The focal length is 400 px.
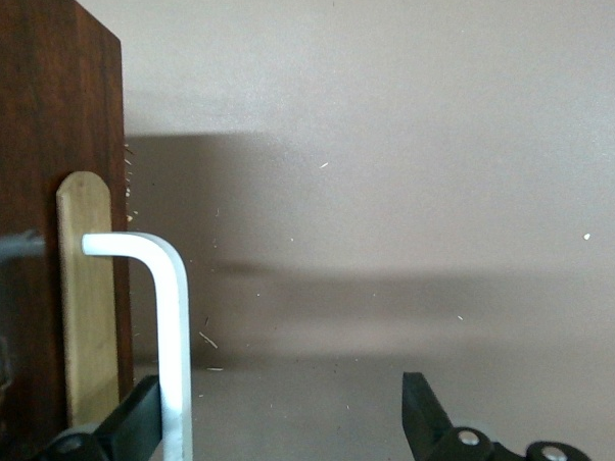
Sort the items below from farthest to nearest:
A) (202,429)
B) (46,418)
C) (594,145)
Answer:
(202,429) > (594,145) > (46,418)

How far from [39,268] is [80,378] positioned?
4.0 cm

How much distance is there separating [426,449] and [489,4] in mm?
273

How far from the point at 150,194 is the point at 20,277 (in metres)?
0.18

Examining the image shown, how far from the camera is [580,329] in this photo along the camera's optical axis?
0.28 m

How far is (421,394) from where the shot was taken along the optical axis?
0.13 meters

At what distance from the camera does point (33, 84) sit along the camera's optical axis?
0.12 meters

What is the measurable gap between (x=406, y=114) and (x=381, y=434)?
0.759 ft

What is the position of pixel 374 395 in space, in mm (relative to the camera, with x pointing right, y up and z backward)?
(49, -121, -286)

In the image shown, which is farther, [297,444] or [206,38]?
[297,444]

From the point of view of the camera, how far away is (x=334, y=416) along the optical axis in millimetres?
289

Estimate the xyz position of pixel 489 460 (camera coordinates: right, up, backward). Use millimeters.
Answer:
(45, -57, -95)

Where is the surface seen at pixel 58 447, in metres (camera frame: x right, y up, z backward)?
(-0.066, -0.057, -0.104)

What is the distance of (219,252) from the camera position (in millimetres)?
284

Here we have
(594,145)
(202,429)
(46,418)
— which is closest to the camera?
(46,418)

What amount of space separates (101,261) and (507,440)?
299 millimetres

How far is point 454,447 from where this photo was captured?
0.328ft

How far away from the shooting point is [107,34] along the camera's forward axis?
159 millimetres

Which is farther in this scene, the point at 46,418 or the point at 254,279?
the point at 254,279

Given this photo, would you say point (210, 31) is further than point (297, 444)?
No

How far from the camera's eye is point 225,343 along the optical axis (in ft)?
0.95

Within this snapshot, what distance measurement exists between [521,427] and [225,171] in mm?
283

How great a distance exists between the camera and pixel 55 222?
0.13 metres
